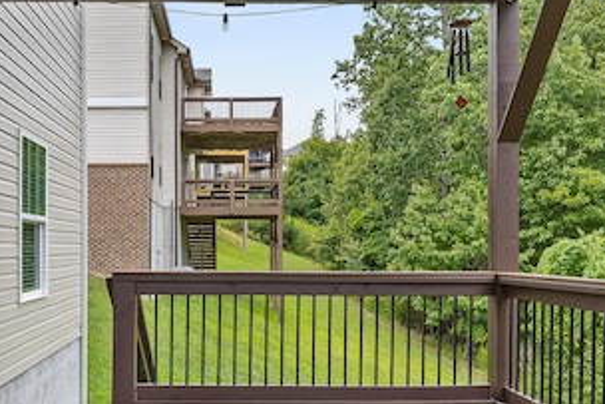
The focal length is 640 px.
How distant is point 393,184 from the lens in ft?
58.1

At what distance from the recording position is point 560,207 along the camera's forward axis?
1481 cm

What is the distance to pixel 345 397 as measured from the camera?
12.6 feet

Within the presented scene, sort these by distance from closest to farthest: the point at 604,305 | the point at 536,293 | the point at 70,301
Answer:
the point at 604,305 < the point at 536,293 < the point at 70,301

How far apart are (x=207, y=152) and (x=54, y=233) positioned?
1195cm

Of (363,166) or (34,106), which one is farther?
(363,166)

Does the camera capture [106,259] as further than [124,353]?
Yes

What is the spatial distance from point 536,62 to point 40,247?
14.9ft

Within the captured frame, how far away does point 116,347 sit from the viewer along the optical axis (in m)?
3.73

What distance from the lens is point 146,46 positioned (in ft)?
38.7

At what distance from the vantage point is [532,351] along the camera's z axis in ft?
12.9

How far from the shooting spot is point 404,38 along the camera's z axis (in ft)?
60.9

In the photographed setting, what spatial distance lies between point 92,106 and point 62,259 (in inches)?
218

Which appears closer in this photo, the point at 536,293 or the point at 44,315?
the point at 536,293

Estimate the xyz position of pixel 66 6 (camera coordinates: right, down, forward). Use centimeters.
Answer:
(-263, -216, 695)

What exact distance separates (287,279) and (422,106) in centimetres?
1413

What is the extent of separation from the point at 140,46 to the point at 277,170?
12.8 ft

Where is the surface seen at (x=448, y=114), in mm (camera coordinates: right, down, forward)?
(3420, -2067, 16163)

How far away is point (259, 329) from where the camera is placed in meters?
14.9

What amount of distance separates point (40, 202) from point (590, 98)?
1252cm

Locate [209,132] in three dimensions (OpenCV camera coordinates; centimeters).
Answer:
(-214, -156, 1445)

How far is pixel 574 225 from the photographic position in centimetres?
1465

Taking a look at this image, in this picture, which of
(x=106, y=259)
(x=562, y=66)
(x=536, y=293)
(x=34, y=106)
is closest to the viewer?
(x=536, y=293)
